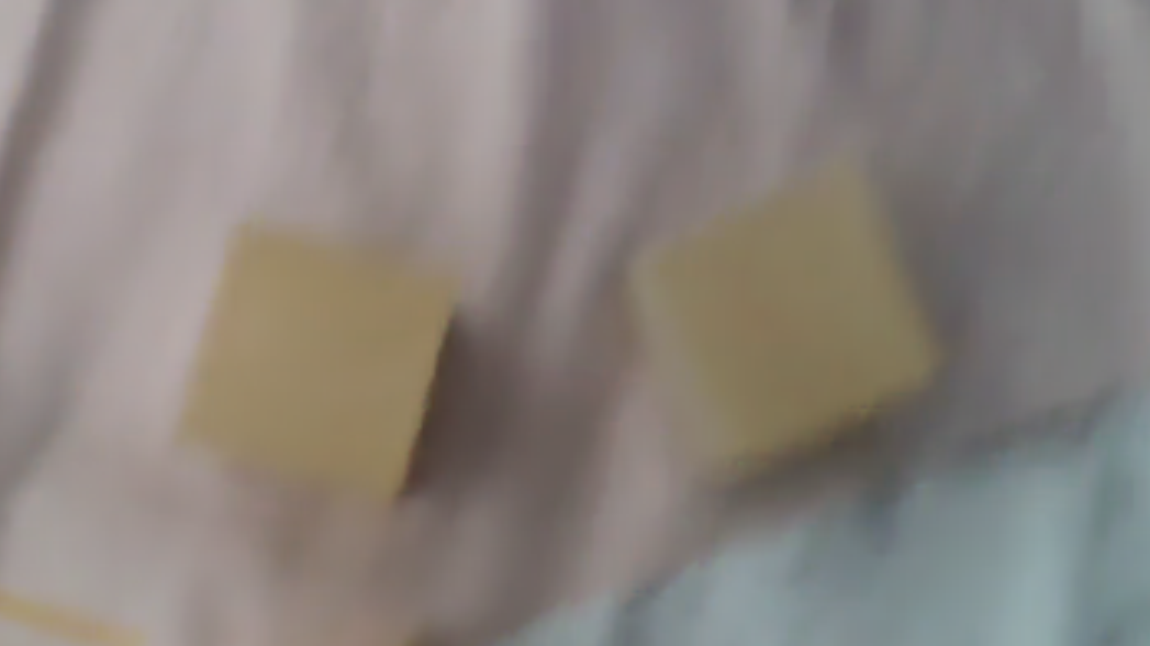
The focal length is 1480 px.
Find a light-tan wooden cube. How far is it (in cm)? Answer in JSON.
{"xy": [776, 304], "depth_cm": 38.2}
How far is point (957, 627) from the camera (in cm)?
43.2
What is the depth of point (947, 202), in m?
0.438
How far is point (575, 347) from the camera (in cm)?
43.2
